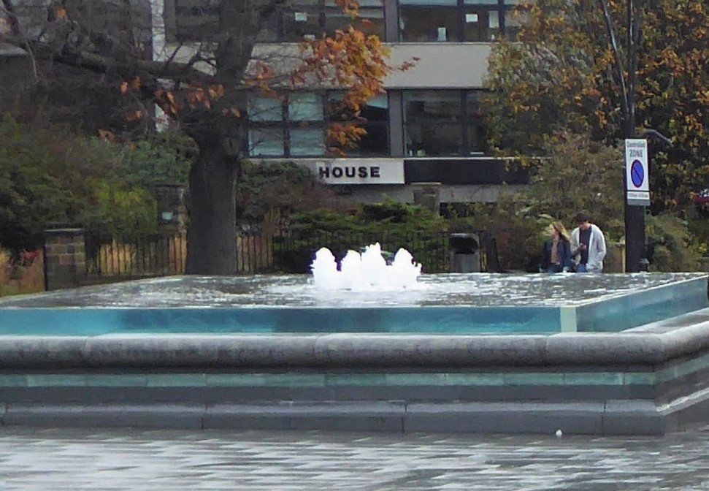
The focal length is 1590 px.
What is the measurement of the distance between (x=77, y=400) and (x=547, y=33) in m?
30.3

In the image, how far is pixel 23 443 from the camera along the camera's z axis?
10242 mm

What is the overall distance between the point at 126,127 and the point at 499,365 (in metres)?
24.7

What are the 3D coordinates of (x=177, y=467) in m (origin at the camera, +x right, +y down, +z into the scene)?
(-1.00, 1.26, 9.02)

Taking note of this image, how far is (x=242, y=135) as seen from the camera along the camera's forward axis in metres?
26.9

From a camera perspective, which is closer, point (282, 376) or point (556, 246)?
point (282, 376)

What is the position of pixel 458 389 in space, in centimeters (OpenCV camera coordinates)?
(67, 93, 1026)

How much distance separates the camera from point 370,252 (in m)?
15.2

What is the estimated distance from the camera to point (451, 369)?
33.4ft

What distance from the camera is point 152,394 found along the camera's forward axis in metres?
10.8

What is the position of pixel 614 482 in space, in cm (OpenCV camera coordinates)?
(134, 123, 822)

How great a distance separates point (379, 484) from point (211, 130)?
17.9 meters

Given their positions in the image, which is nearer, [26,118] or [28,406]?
[28,406]

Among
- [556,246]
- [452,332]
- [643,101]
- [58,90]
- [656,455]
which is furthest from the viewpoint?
[643,101]

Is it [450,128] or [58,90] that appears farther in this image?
[450,128]

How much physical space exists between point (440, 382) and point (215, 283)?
6.19 meters

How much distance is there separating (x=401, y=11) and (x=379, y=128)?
12.9 ft

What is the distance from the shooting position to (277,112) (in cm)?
4312

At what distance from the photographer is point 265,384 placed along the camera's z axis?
10.6 meters

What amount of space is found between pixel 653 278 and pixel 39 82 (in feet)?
44.1

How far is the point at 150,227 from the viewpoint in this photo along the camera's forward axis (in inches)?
1372

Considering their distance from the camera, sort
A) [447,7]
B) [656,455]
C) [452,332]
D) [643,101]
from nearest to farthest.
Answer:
[656,455], [452,332], [643,101], [447,7]

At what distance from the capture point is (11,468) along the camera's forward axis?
9.09 m
